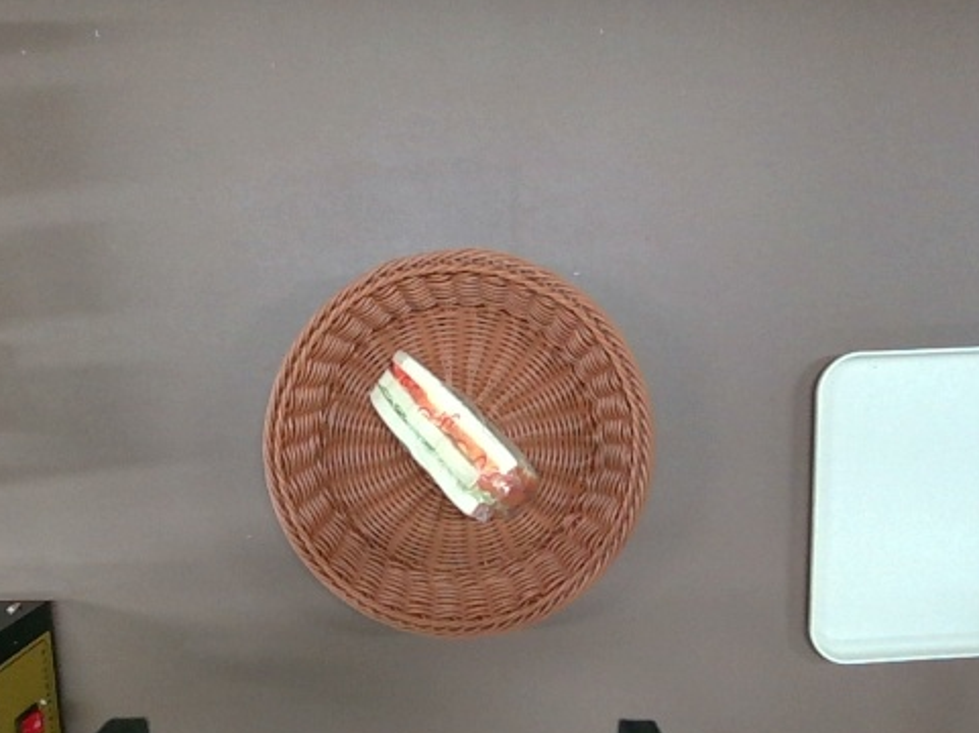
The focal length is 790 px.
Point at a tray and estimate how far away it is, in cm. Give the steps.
Position in the image: (953, 548)
Edge pixels: (952, 349), (952, 656)
Size in the image = 656 - 349 = 307 px
Real size ~ 25.4 cm
Depth = focal length * real size / size in the image = 790 * 25.4 / 307 = 65.4 cm
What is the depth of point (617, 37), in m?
0.58
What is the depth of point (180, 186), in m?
0.59
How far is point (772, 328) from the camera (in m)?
0.61
